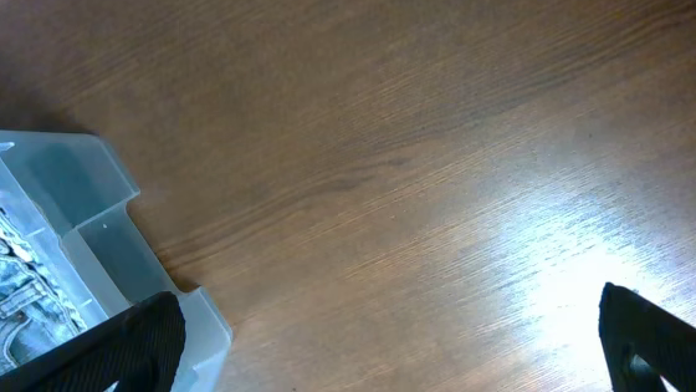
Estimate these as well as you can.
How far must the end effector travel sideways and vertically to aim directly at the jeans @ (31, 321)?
Move the gripper 24.2 centimetres left and 14.5 centimetres down.
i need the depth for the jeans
Roughly 28.1 centimetres from the viewpoint.
